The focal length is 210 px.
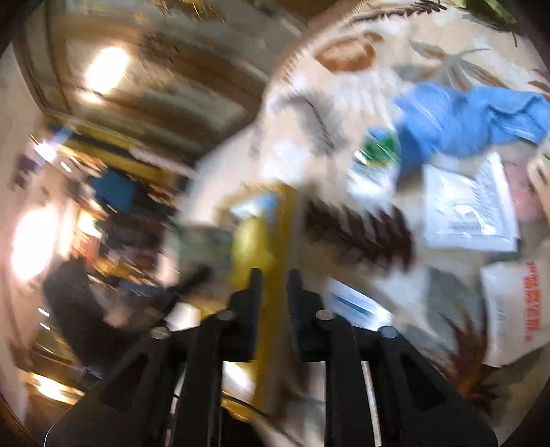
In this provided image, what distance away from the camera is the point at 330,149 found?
0.799ft

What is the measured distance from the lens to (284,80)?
379 millimetres

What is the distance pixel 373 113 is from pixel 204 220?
69.51 inches

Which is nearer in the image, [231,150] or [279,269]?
[279,269]

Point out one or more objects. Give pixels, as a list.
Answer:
- blue cloth (464, 117)

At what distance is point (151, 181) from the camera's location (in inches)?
95.70

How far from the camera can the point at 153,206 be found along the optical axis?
8.284 feet

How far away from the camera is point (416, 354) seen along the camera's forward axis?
53 mm

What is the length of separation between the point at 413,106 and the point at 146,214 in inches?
117.48

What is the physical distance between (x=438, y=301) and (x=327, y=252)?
0.125m

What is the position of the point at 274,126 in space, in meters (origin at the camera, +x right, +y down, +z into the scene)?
(0.003, -0.180, 0.361)

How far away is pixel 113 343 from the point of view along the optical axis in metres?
0.109

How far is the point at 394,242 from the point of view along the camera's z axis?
160mm

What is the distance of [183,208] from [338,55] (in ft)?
8.904

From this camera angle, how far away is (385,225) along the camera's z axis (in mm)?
171

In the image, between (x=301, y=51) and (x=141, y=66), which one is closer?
(x=301, y=51)

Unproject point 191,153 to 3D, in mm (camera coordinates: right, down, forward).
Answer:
(-992, -873, 2369)

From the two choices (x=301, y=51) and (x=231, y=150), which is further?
(x=231, y=150)
